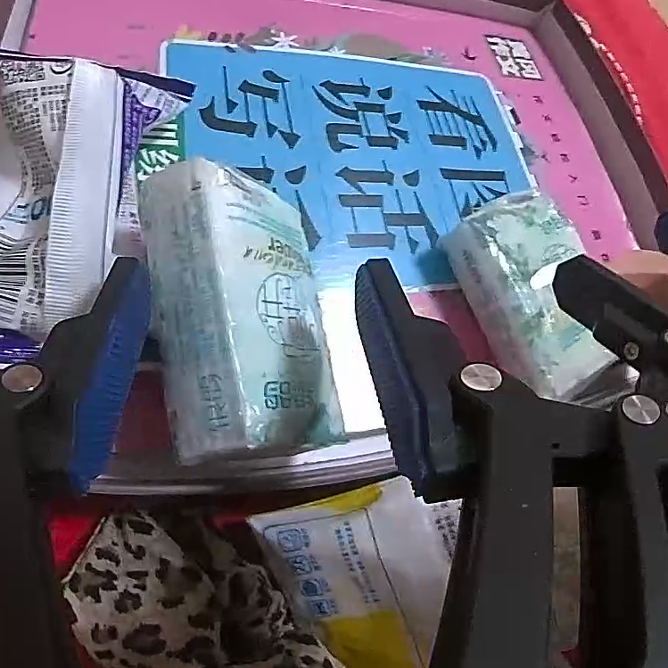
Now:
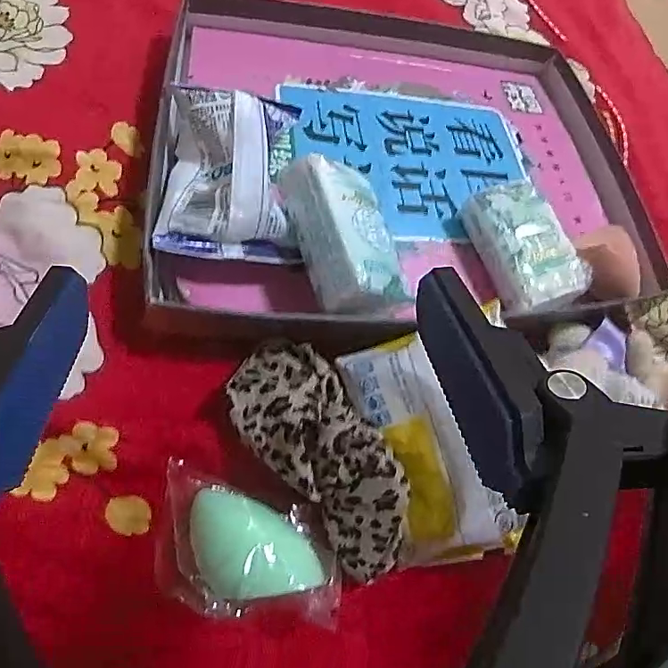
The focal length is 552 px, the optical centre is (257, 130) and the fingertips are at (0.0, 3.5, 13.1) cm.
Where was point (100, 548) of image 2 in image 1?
out of view
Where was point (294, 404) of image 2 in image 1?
[170, 642]
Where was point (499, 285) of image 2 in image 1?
[504, 359]
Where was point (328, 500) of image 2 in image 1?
out of view
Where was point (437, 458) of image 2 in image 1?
[410, 664]
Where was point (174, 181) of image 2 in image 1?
out of view
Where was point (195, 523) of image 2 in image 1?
out of view
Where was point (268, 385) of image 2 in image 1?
[128, 597]
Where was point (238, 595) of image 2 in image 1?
out of view
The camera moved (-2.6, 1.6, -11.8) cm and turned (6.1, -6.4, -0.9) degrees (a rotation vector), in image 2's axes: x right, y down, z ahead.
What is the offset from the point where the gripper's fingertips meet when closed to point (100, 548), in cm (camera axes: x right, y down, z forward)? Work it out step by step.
In image 1: out of view, so can't triangulate
Depth by eye ≈ 16.0 cm
Right of the camera ≈ -6.0 cm
Down from the camera ≈ 16.1 cm
From the fingertips = (right, down, depth) − fingertips = (-6.0, 16.1, 16.0) − (0.0, 3.5, 13.1) = (-6.0, 12.6, 2.9) cm
Would closing now pinch that exact spot? no
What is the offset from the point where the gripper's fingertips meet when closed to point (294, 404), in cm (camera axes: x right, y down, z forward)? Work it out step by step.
In image 1: (170, 642)
Lens distortion: too large to triangulate
Depth by eye ≈ 18.6 cm
Right of the camera ≈ 1.4 cm
Down from the camera ≈ 10.2 cm
From the fingertips = (right, down, depth) − fingertips = (1.4, 10.2, 18.6) − (0.0, 3.5, 13.1) = (1.4, 6.7, 5.5) cm
Would closing now pinch that exact spot? no
